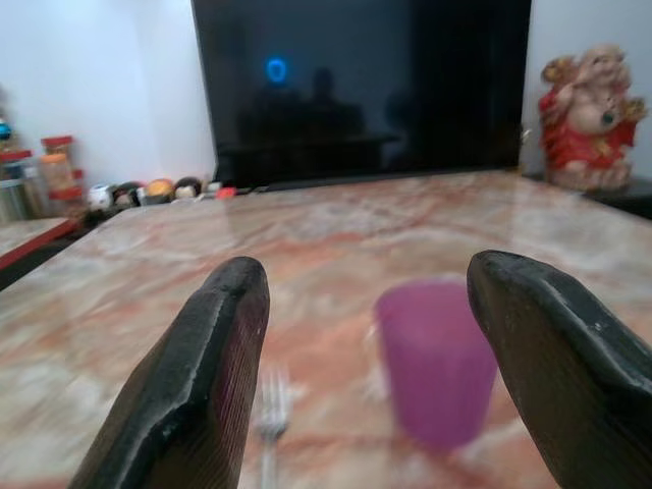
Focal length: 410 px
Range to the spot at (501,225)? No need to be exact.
24 inches.
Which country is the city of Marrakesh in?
Marrakesh is in Morocco.
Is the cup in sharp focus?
No, the cup looks blurry.
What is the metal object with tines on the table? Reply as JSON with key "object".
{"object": "fork"}
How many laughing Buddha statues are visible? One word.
One
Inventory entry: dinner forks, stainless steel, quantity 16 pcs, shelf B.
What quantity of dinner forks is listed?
16 pcs
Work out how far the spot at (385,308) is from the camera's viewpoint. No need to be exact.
10 inches.
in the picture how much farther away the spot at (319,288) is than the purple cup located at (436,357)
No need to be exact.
10 inches.
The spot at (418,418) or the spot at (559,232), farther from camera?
The spot at (559,232).
